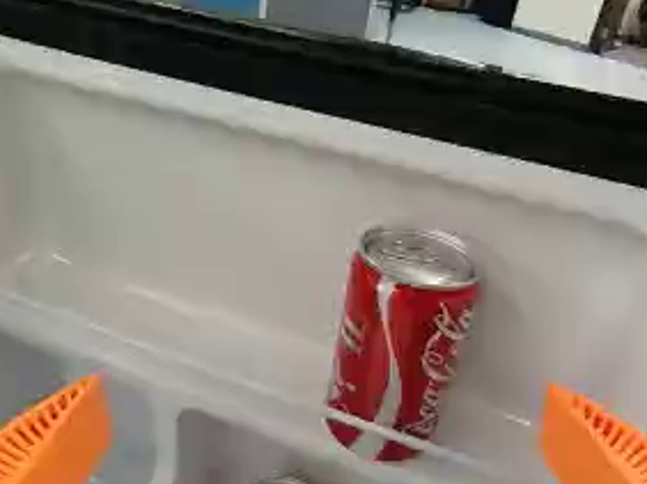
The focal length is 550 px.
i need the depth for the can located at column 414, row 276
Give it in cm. 22.0 cm
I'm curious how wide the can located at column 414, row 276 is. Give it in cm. 5.2 cm
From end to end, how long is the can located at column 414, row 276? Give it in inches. 3.5 in
